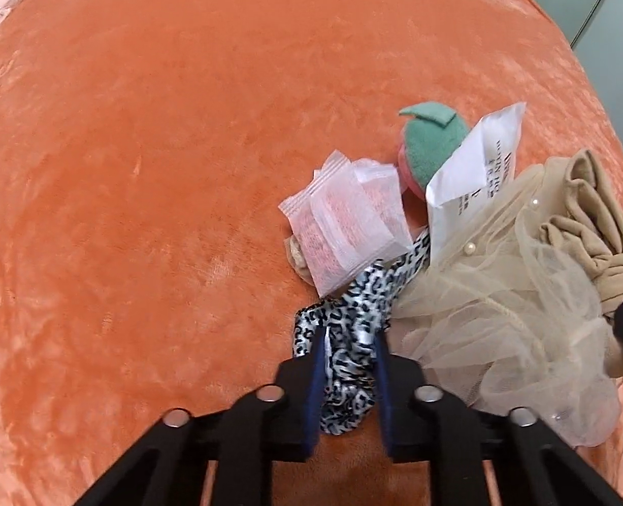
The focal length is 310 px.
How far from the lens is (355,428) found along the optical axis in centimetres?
12.3

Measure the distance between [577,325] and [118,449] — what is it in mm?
198

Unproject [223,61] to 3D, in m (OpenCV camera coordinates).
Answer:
(-0.073, -0.147, 0.203)

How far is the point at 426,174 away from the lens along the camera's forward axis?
0.14m

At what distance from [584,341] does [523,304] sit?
0.03 m

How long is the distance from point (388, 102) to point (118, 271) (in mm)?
202

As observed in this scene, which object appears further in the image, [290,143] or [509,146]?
[290,143]

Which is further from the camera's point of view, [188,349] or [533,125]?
[533,125]

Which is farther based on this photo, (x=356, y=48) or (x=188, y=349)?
(x=356, y=48)

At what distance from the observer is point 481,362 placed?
0.09 m

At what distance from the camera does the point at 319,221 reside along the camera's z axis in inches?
5.02

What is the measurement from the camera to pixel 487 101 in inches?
8.62

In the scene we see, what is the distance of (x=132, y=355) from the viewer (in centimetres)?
12.5

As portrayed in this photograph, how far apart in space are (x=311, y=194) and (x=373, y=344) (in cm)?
6.7

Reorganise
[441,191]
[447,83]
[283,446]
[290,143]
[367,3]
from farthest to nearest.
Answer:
[367,3] > [447,83] > [290,143] > [441,191] > [283,446]

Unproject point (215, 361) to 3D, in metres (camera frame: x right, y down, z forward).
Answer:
(-0.044, 0.048, 0.130)

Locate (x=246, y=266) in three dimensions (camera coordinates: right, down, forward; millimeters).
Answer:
(-31, 6, 148)

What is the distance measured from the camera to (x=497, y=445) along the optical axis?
0.190 ft

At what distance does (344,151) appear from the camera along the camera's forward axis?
0.18 m

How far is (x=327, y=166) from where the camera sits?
0.13m

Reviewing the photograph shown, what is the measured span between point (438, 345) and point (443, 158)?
3.67 inches

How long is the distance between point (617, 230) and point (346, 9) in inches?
12.38

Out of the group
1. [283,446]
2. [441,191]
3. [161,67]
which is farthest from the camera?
[161,67]
